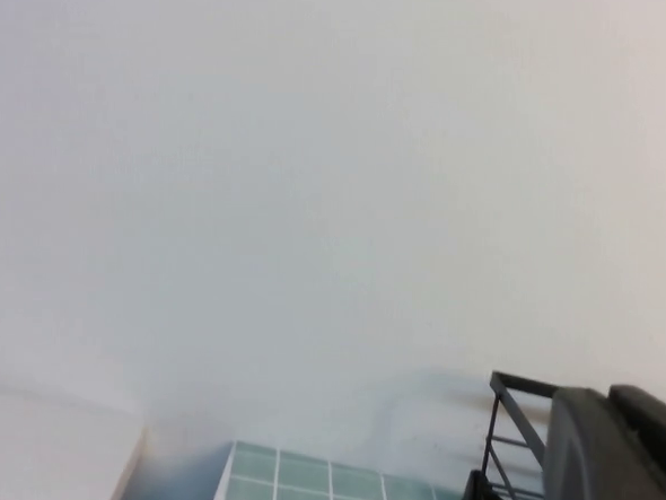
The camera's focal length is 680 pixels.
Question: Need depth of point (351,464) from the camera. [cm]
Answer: approx. 60.0 centimetres

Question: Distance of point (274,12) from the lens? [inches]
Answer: approx. 20.4 inches

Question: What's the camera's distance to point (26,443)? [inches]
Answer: approx. 21.2 inches

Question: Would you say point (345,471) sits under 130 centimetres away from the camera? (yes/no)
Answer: yes

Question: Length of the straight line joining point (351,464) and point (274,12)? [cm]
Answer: approx. 37.9 centimetres

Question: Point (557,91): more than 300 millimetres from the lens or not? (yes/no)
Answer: yes

